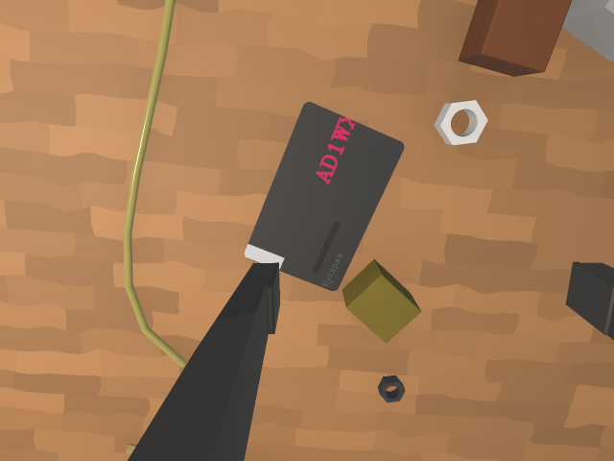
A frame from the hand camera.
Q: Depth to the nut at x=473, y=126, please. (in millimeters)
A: 204 mm.
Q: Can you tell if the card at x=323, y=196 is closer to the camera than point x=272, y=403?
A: Yes.
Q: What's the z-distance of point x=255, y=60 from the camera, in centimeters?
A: 20.1 cm.
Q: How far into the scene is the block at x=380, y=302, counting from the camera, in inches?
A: 8.3 in.
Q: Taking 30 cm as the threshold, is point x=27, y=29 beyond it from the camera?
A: No.
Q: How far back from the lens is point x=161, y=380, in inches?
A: 9.7 in.
